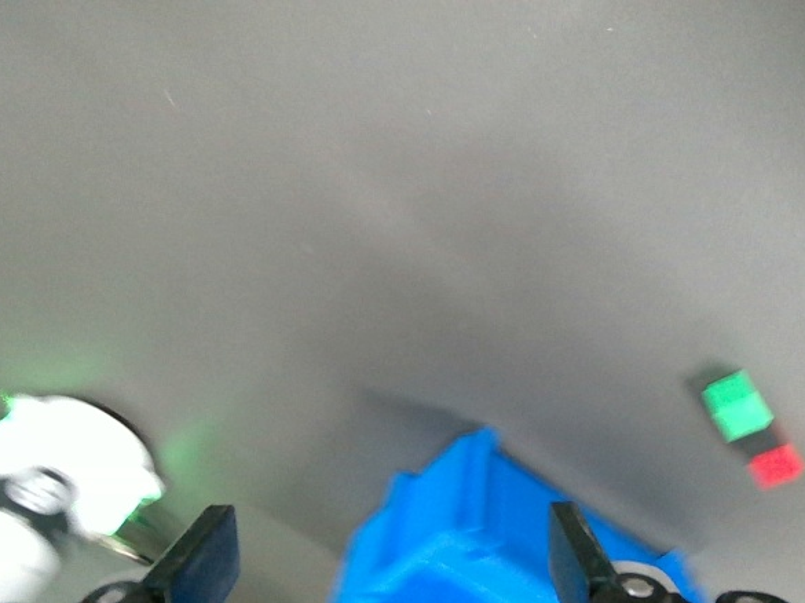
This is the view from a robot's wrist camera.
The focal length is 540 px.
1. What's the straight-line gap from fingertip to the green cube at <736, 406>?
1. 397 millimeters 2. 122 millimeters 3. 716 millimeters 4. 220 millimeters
1.
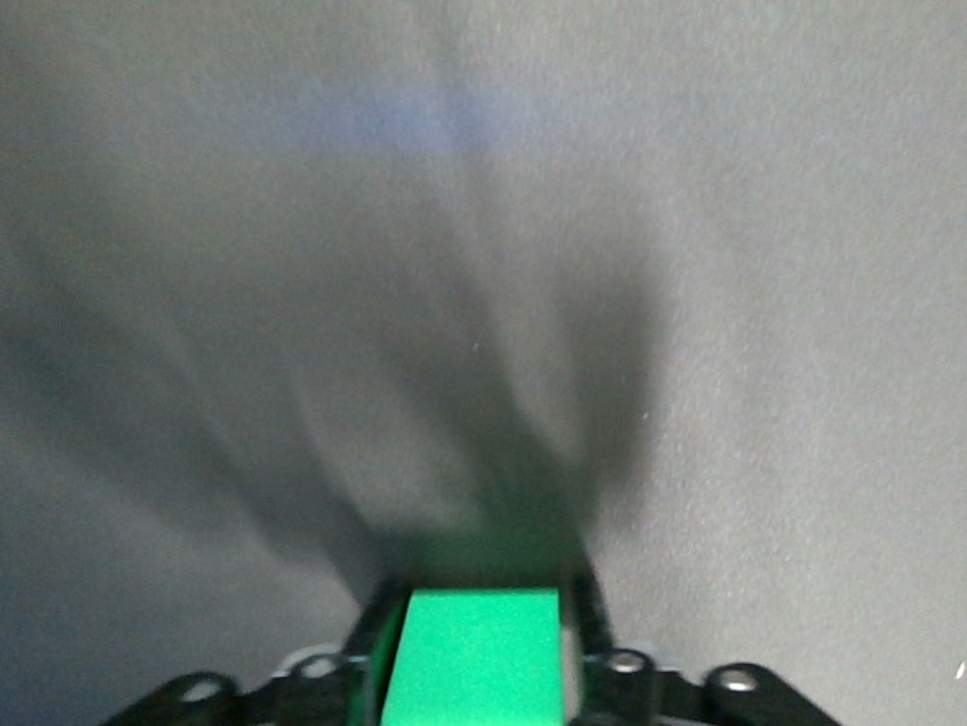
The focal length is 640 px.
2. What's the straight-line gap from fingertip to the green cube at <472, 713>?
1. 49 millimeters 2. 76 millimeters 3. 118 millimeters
1.
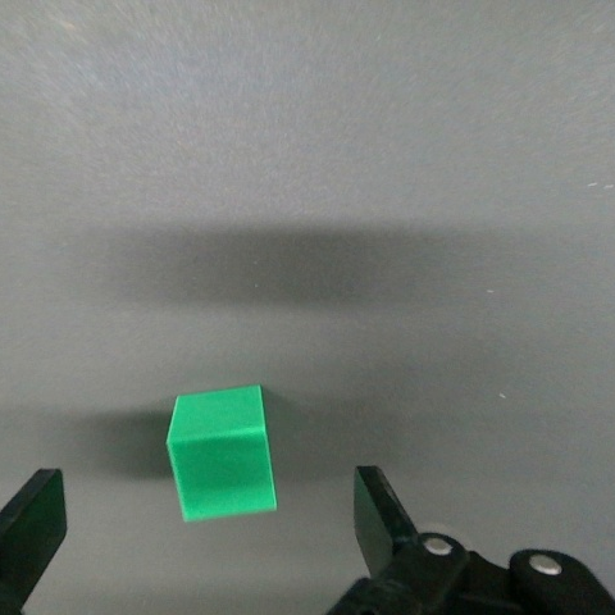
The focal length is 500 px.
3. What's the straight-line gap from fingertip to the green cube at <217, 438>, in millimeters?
20 millimeters
